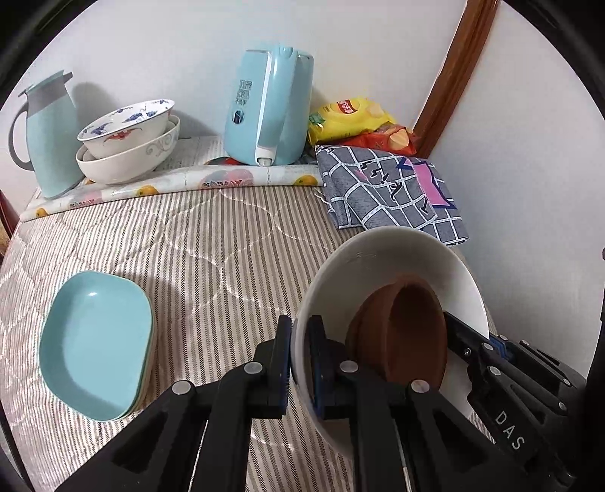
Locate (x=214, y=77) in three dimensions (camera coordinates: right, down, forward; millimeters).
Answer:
(-161, -354, 316)

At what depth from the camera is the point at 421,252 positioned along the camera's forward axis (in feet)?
0.41

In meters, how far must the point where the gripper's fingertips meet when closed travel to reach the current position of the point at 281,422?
0.12

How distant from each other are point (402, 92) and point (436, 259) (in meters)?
0.54

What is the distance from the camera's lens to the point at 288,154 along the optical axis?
1.159 feet

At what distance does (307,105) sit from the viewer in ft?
1.03

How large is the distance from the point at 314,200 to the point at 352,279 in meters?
0.25

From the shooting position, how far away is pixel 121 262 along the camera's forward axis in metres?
0.23

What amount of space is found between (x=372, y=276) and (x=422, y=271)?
3.6cm

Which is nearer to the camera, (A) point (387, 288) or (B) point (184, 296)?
(A) point (387, 288)

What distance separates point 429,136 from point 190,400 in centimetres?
70.7

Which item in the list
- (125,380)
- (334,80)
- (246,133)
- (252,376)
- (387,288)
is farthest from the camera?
(334,80)

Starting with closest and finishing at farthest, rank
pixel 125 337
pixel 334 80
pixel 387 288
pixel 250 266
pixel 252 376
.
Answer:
pixel 252 376, pixel 387 288, pixel 125 337, pixel 250 266, pixel 334 80

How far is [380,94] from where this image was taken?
0.42m

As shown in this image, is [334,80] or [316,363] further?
[334,80]

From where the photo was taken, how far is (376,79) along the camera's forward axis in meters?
0.39

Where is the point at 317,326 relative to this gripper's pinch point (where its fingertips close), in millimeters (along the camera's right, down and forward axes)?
(8, -8, -36)

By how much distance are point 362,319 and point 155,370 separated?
199 mm

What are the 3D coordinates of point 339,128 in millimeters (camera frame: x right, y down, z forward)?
(75, -250, 374)

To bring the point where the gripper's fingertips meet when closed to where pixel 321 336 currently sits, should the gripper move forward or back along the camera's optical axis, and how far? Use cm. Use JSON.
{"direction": "back", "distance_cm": 4.0}

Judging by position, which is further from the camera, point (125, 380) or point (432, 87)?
point (432, 87)

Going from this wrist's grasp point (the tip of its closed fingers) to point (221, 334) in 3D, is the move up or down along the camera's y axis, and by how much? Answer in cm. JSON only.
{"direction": "down", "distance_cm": 3.6}

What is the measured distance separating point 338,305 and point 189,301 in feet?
0.56

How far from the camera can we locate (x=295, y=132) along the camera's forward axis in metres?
0.33

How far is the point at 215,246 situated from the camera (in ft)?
0.88

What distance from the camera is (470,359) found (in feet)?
0.31

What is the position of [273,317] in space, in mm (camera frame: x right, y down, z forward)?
(-26, 56, 236)
